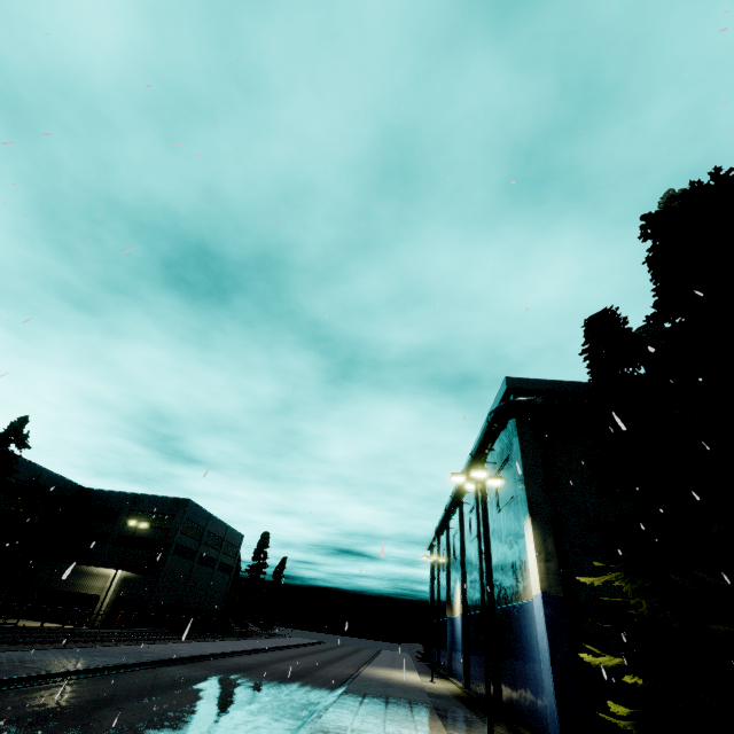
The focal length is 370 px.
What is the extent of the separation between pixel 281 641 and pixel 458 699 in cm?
3993

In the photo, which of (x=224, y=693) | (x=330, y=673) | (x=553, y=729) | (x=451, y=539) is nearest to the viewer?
(x=553, y=729)

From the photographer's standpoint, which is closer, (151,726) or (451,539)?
(151,726)

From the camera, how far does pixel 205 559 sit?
192 feet

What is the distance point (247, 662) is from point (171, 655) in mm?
6903

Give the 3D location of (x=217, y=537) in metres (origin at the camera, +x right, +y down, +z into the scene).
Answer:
(-25.20, 28.67, 61.78)

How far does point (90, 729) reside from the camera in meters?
10.7

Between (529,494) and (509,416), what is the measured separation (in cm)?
421

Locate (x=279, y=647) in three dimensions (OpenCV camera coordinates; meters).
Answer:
(-10.85, 34.69, 45.41)

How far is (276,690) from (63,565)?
35699mm

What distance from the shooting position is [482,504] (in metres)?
27.4

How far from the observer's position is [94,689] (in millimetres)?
15164

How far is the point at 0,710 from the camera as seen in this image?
1131 centimetres

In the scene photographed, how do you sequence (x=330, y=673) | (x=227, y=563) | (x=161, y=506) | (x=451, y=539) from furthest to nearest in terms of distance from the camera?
1. (x=227, y=563)
2. (x=161, y=506)
3. (x=451, y=539)
4. (x=330, y=673)

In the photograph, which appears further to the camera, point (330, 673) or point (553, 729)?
point (330, 673)

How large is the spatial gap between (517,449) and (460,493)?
13769 mm

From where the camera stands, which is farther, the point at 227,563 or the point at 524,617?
the point at 227,563

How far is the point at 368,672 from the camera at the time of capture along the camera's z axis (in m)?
31.4

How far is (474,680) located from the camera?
2800 cm

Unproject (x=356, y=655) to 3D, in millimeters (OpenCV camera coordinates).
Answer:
(-1560, 41286, 52531)

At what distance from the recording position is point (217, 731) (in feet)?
39.9

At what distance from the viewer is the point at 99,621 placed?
3716cm

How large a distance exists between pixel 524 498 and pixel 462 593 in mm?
19902
